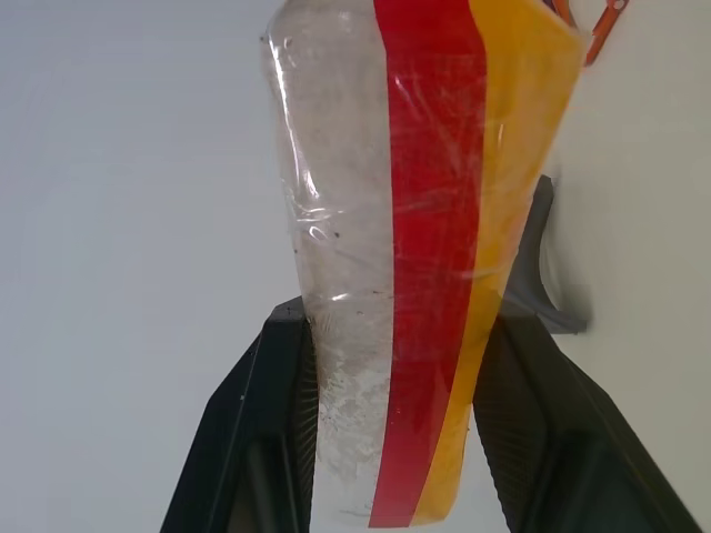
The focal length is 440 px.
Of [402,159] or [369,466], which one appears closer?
[402,159]

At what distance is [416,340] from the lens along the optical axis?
0.249ft

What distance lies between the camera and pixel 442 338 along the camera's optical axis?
76 mm

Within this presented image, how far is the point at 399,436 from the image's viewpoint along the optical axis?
0.093 meters

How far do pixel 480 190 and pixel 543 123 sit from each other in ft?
0.044

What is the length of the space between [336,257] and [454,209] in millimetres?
20

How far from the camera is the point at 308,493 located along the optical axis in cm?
7.0

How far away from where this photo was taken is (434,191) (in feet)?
0.203

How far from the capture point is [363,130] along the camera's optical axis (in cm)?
6.1

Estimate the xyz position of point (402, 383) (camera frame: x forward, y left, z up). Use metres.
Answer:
(0.082, -0.009, -0.022)

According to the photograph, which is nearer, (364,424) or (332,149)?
(332,149)

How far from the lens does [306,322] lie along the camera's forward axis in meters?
0.079

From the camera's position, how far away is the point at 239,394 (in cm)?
6.5

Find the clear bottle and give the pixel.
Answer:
[332, 223]

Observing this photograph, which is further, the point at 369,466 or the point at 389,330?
the point at 369,466

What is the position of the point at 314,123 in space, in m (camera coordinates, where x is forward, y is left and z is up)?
(0.064, 0.006, 0.021)

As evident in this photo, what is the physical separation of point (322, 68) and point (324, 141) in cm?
1.0
